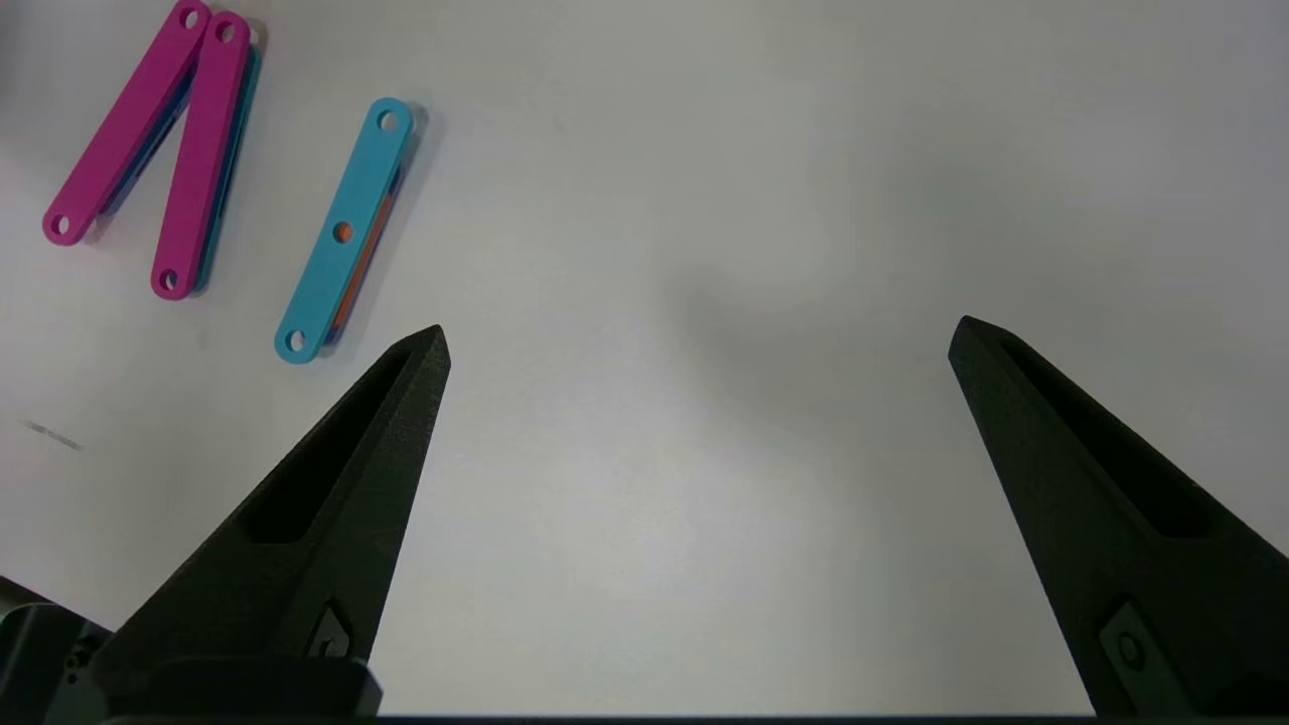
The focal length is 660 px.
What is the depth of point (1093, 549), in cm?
8.4
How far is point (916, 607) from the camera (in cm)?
24.2
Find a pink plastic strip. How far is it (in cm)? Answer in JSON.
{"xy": [167, 61], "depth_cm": 29.0}
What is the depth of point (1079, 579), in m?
0.087
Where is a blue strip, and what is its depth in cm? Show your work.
Pixel: (383, 144)
Edge pixels: (289, 362), (399, 101)
Apparent size = √((399 - 289)² + (362 - 101)²) = 283 px
Actual size ≈ 11.8 cm
Distance from the camera = focal length · actual size / apparent size = 660 · 11.8 / 283 = 27.5 cm
